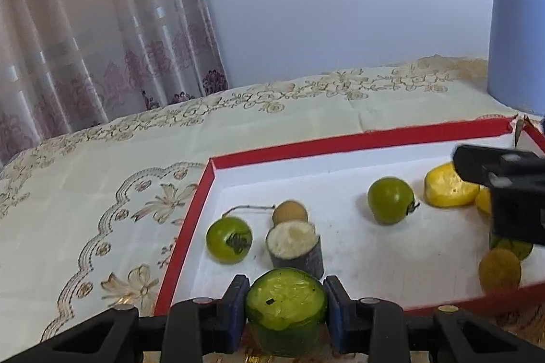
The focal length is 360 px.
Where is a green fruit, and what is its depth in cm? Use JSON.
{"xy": [391, 197], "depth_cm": 25.4}
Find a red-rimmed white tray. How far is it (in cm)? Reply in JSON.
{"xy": [420, 263], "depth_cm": 23.3}
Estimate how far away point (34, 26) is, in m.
0.687
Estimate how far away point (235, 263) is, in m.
0.262
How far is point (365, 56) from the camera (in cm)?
110.8
